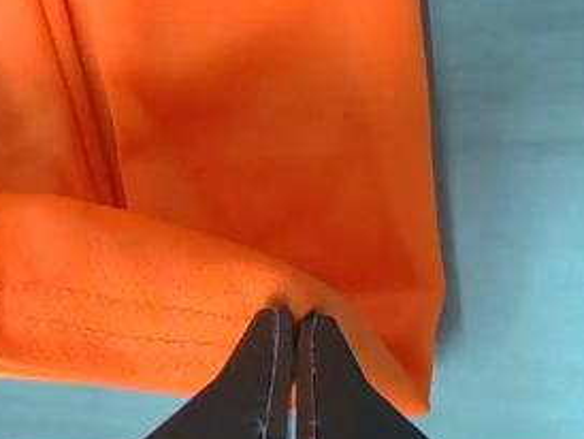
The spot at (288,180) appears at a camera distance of 24.1 centimetres.
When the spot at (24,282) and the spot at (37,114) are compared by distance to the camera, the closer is the spot at (24,282).
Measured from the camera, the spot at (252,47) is 23.1 centimetres away.
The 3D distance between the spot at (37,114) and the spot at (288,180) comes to 8.7 centimetres.
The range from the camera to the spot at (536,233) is 22.6 centimetres.
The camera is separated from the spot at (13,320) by 17.9 centimetres.
